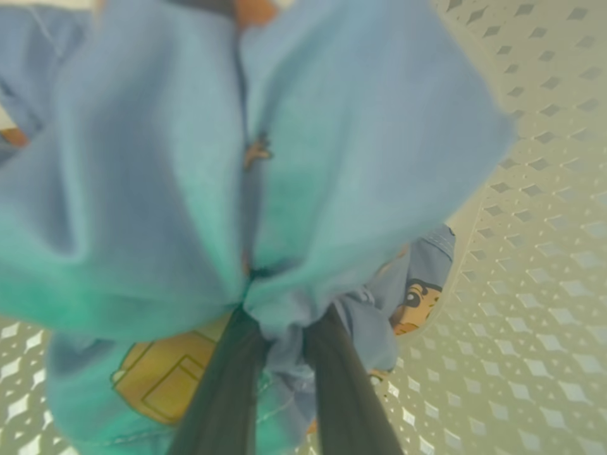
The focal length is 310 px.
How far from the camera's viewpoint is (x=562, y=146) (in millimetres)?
124

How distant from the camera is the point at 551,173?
0.423 ft

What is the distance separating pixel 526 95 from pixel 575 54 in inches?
0.91

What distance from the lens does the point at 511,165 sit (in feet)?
0.478

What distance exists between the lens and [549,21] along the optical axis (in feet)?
0.343

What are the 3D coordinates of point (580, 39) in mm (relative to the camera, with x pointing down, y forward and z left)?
(-66, 103, -97)

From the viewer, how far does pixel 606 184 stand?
0.111 meters

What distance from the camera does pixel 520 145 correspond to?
13.9 centimetres

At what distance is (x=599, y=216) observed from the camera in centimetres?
11.3

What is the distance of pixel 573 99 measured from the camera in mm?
116

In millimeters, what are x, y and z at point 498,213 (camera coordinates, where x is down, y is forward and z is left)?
(-6, 149, -93)

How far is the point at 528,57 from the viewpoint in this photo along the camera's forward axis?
0.121 m

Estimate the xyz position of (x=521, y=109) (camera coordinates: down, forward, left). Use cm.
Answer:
(-5.2, 13.4, -9.6)
